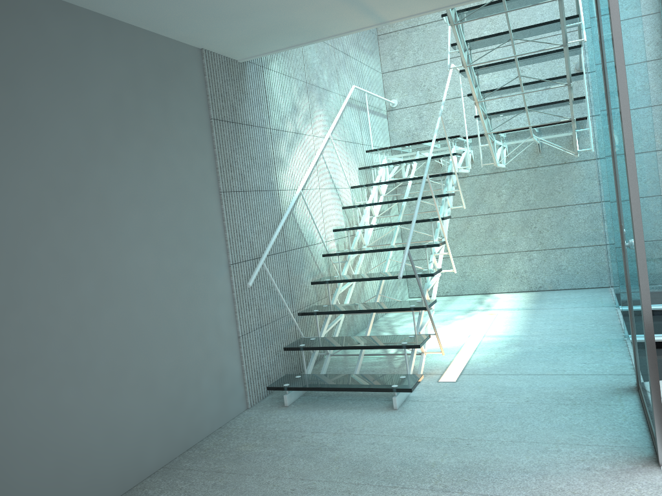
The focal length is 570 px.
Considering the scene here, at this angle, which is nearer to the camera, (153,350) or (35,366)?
(35,366)

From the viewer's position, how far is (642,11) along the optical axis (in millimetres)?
3488

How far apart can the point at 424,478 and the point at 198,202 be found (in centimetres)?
171

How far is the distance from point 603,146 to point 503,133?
4.03 ft

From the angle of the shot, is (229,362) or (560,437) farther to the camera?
(229,362)

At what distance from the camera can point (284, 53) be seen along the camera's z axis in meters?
4.03

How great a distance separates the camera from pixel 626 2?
3.52 meters

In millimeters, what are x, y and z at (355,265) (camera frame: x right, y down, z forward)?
(211, 314, 4864)

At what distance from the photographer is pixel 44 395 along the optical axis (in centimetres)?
204

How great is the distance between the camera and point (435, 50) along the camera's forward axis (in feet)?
19.2

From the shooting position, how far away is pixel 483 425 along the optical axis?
255cm

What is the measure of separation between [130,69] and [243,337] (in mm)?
1518

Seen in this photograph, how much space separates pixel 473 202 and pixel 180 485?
4.26m

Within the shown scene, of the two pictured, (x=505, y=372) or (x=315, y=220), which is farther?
(x=315, y=220)

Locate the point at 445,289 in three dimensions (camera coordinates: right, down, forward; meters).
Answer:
(1.20, 0.64, 6.00)

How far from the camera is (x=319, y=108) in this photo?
4.50 metres

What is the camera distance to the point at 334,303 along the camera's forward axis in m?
3.84

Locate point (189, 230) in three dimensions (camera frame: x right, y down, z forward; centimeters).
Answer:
(-71, 1, 288)

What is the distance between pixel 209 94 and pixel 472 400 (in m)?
2.12

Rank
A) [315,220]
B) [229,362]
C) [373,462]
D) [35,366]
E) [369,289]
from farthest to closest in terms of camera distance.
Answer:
[369,289] → [315,220] → [229,362] → [373,462] → [35,366]

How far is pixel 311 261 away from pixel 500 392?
1648mm

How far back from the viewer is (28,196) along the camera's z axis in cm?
206

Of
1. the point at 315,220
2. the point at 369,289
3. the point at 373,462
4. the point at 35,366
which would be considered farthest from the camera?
the point at 369,289
